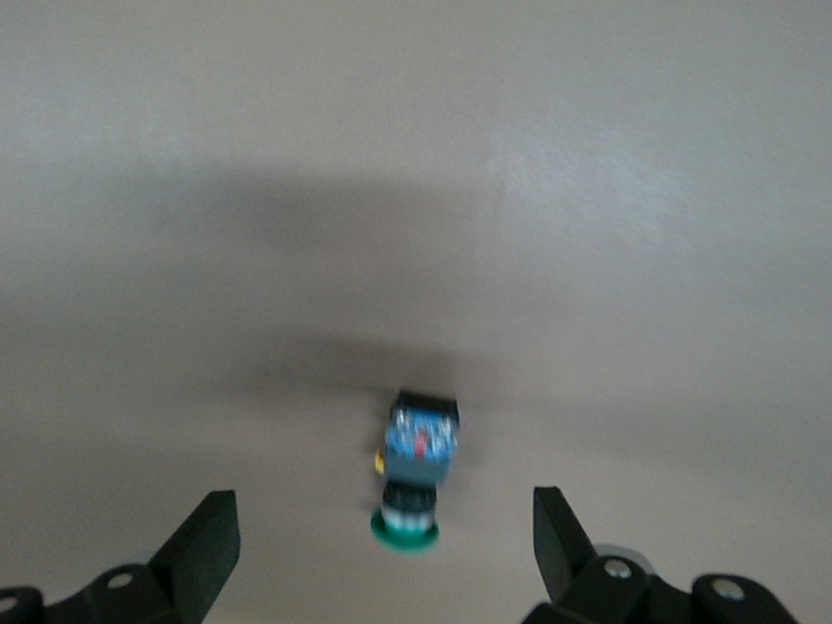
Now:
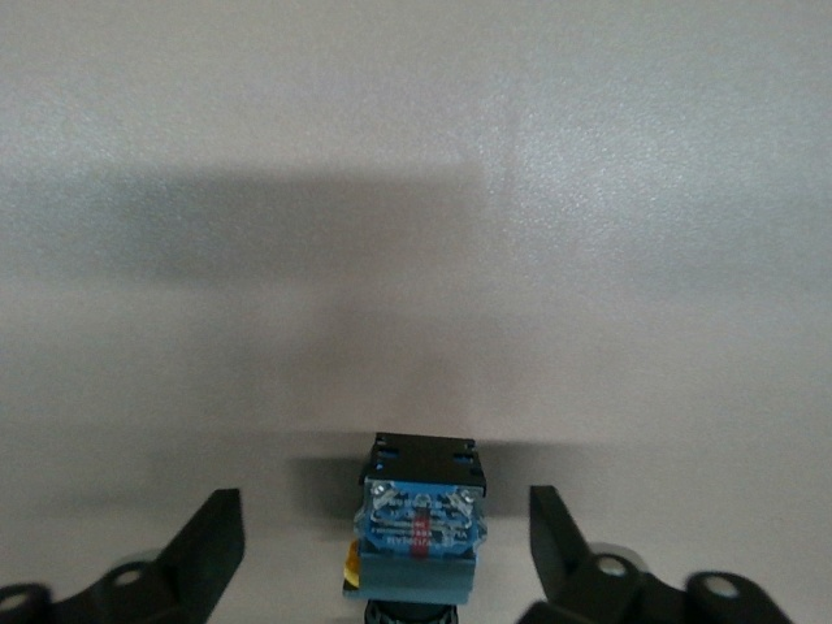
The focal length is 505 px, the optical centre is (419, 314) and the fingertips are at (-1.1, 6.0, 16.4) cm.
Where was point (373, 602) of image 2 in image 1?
[390, 485]
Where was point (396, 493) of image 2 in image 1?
[409, 419]
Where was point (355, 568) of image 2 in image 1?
[382, 461]
